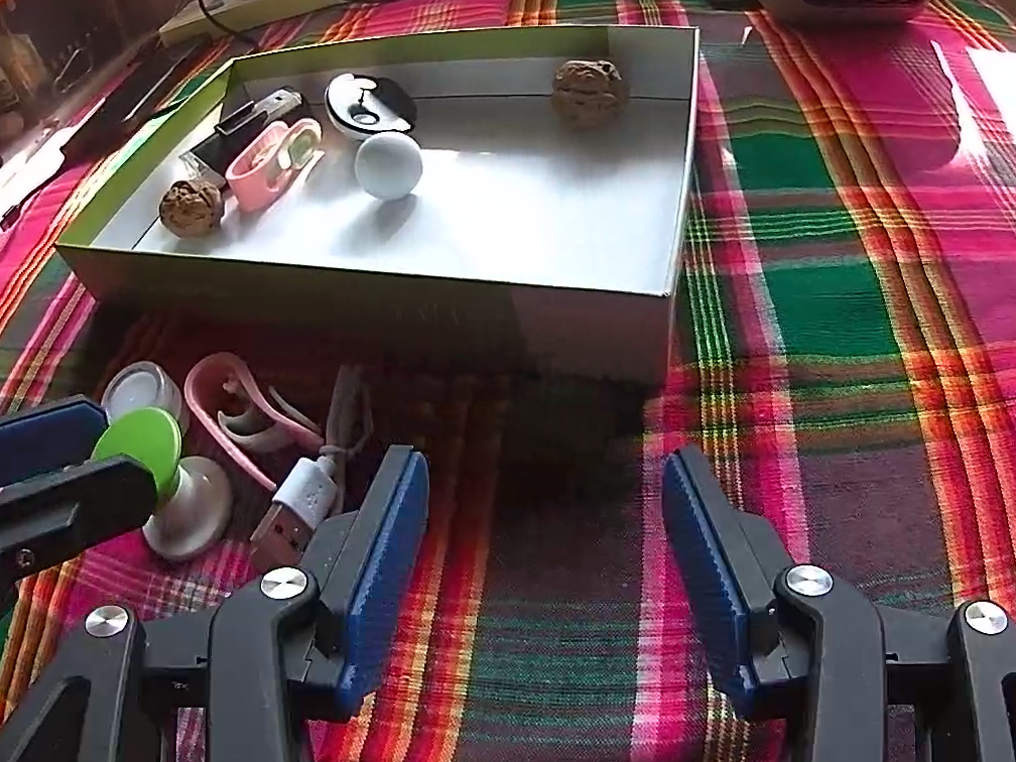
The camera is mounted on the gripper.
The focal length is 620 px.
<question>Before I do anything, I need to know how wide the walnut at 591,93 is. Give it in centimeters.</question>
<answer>About 3.0 centimeters, judging by the image.</answer>
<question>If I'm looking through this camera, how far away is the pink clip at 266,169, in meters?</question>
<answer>I'd estimate 0.240 meters.</answer>
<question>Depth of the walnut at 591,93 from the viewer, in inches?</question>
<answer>Somewhere near 8.9 inches.</answer>
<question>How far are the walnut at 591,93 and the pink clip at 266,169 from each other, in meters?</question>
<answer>I get 0.138 meters.</answer>
